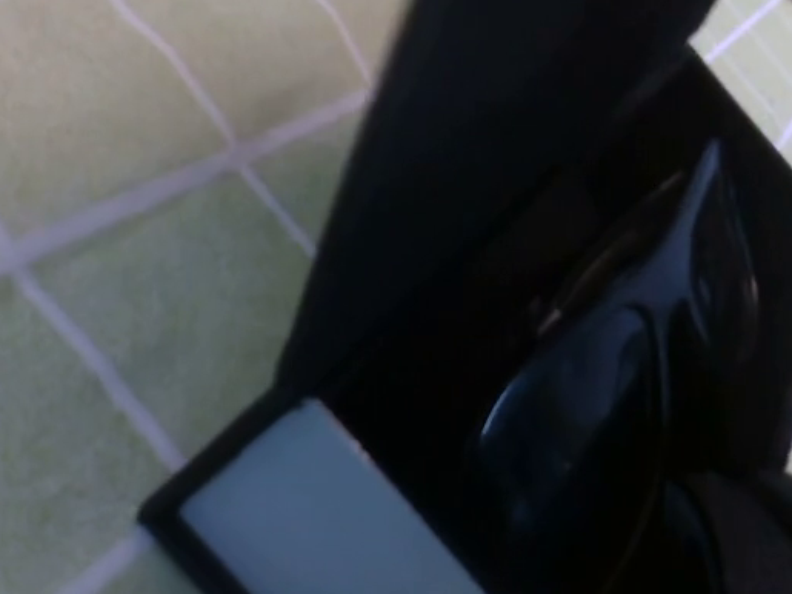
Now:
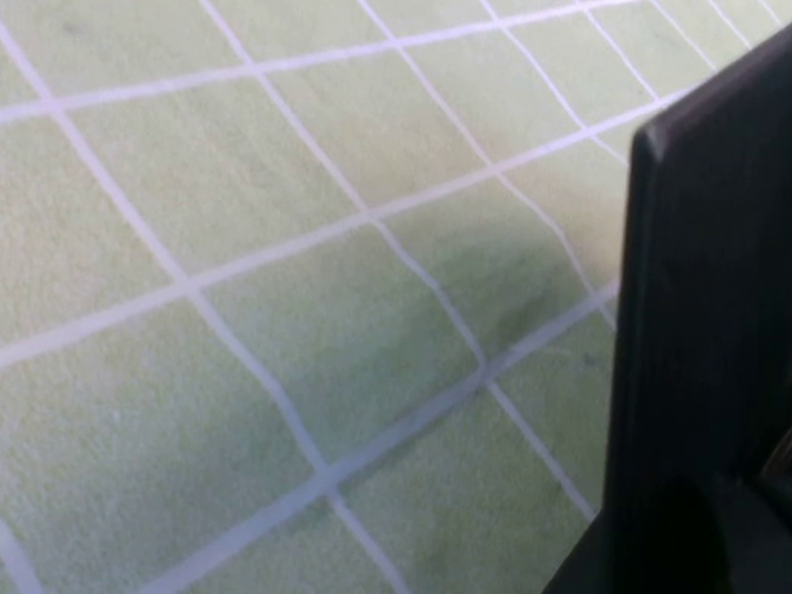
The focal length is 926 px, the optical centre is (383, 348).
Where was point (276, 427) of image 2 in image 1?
out of view
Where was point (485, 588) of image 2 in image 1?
[223, 381]
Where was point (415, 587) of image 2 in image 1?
[131, 378]
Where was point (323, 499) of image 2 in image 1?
[6, 278]
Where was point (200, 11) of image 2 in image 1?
out of view
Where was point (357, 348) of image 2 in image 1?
[60, 111]
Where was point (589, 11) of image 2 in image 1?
out of view
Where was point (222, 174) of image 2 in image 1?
out of view
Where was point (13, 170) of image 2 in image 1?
out of view
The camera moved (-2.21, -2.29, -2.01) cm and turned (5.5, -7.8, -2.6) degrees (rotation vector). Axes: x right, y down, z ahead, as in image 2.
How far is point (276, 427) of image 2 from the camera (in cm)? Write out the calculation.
Same point in image 1: out of view, so can't triangulate
Depth: about 14.7 cm
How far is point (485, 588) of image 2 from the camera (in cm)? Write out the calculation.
Same point in image 1: (223, 381)
Lens distortion: small
Without the rotation = (223, 381) rotated by (-5.5, 7.8, 2.6) degrees = (347, 465)
Parallax in x = 347 - 485 = -138 px
Pixels from centre = 347 - 383 = -36 px
Depth = (focal length * move right - pixels from centre * move ahead) / parallax = (926 * (-2.21) - (-36) * (-2.01)) / (-138) = (-2046.46 - 72.36) / (-138) = -2118.82 / (-138) = 15.4 cm
